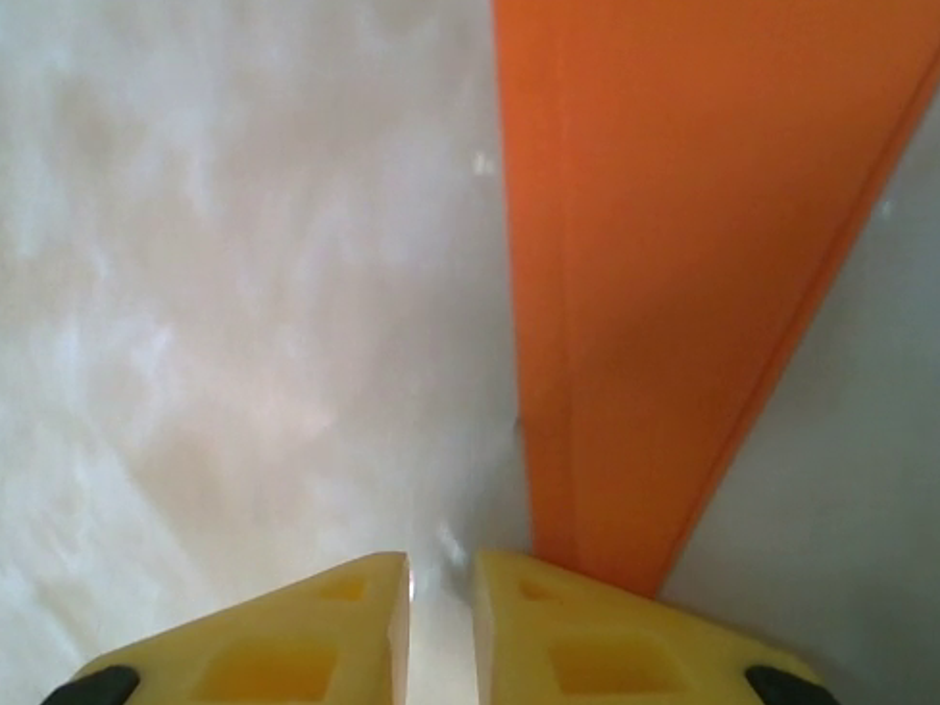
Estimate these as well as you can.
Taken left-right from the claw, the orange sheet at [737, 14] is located 0.026 m to the right.
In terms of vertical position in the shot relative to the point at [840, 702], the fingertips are further up.
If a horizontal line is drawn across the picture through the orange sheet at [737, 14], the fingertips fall below it.
